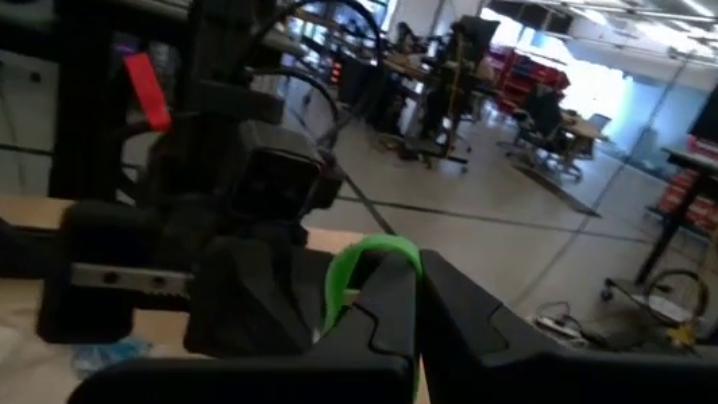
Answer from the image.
Taking depth into account, point (x=392, y=179) and point (x=576, y=79) are 265 centimeters apart.
Of point (x=576, y=79) and point (x=184, y=20), the shallower in depth is point (x=184, y=20).
The camera is separated from point (x=636, y=85) by 449 centimeters.
Point (x=419, y=100) sits 450 centimeters from the camera.
The distance from the camera to point (x=392, y=179) is 360 centimeters.
